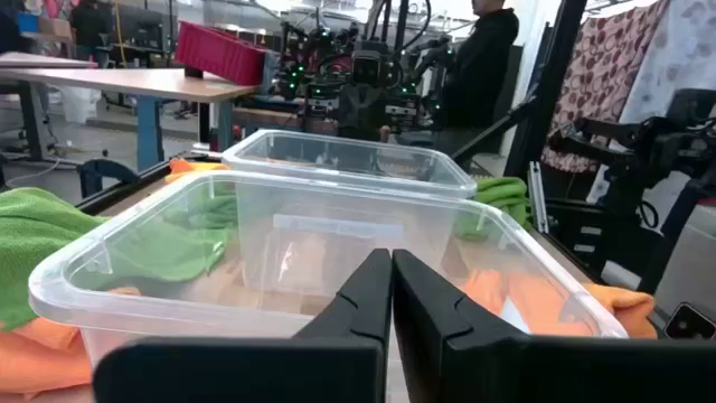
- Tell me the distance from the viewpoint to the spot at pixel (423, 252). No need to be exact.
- 0.32 m
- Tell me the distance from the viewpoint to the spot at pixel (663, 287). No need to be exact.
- 2.42 m
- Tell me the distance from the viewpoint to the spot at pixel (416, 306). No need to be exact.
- 0.07 m
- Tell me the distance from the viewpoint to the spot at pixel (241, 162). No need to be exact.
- 0.33 m
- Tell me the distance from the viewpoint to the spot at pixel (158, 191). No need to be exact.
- 0.25 m
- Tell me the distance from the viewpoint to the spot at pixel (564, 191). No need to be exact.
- 3.16 m
